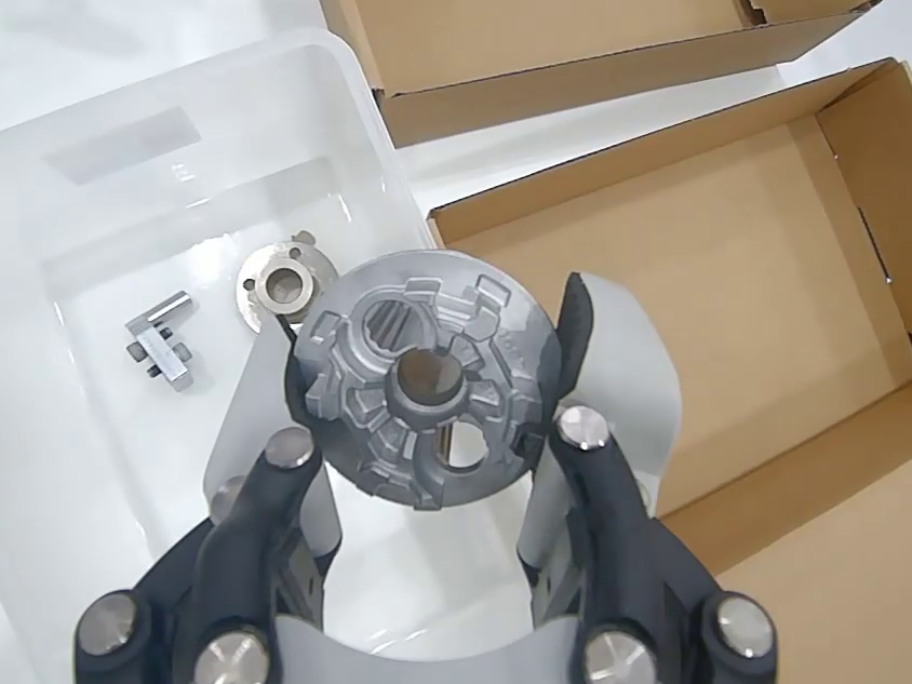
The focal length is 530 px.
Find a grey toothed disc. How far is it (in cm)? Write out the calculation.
Pixel: (425, 392)
Opposite edges: (405, 252), (460, 503)
Size in the image = √((460 - 405)² + (503 - 252)²) = 257 px
Real size ≈ 5.3 cm
Distance = focal length · real size / size in the image = 530 · 5.3 / 257 = 10.9 cm
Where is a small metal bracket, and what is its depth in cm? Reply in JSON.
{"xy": [161, 350], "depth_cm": 26.8}
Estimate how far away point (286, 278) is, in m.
0.278
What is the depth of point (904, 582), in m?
0.237
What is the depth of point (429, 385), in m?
0.105
